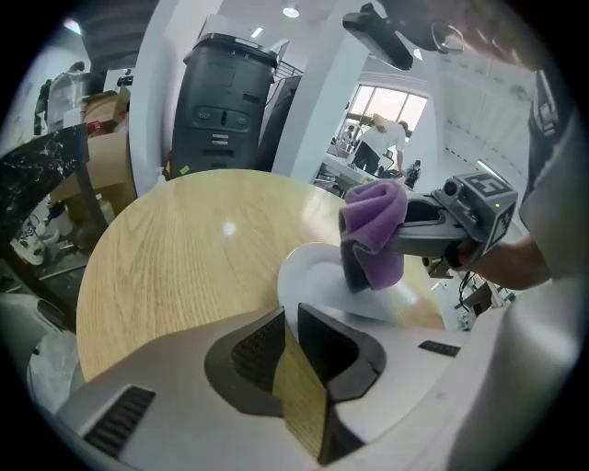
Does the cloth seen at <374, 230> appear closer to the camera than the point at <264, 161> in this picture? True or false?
true
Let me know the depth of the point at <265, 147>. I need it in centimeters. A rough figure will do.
105 centimeters
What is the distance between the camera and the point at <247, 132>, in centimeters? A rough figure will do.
74 centimeters
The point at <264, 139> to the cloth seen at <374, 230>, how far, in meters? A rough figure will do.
1.30 meters
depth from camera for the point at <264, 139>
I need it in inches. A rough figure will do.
41 inches
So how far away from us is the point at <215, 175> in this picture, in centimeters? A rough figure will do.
27 centimeters
